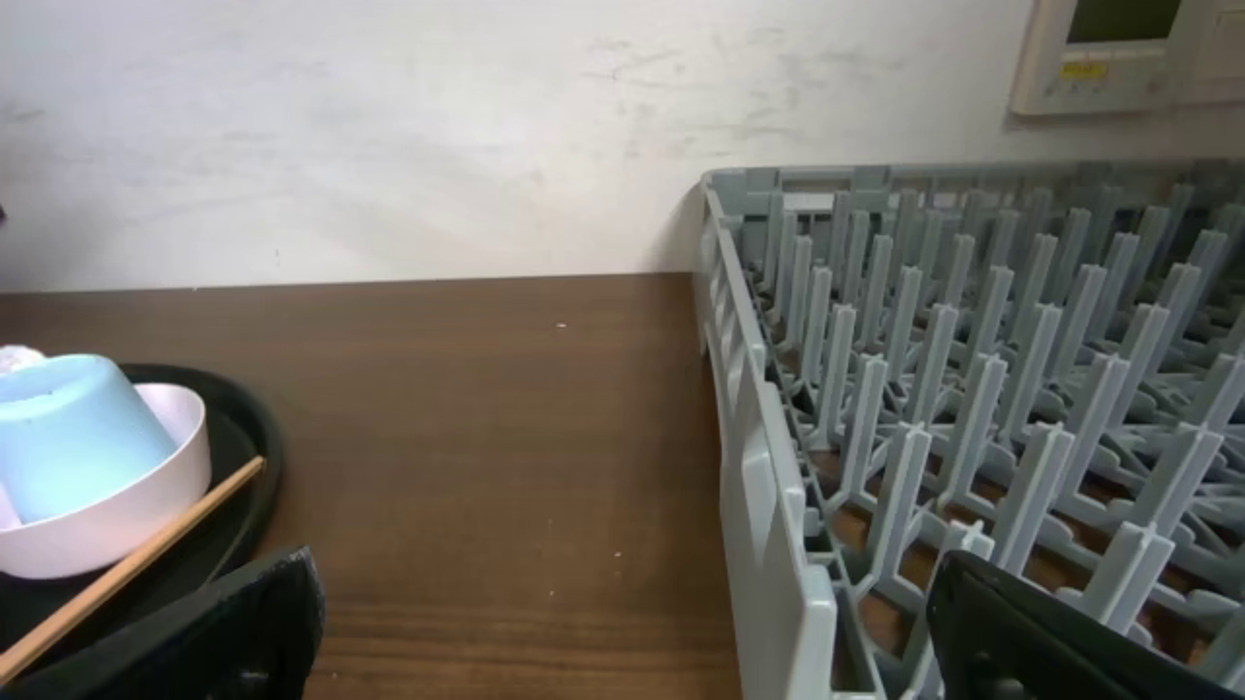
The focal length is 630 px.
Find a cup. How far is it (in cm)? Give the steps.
Position in the image: (84, 438)
Edge pixels: (46, 360), (102, 499)
Size in the image = sqrt((102 - 46)^2 + (499 - 360)^2) = 150 px
True size ≈ 7.7 cm
Distance = focal length * true size / size in the image = 630 * 7.7 / 150 = 32.3 cm
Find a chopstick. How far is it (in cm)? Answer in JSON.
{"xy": [63, 621], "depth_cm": 27.8}
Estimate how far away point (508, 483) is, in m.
0.369
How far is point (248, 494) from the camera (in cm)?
35.9
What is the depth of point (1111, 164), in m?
0.517
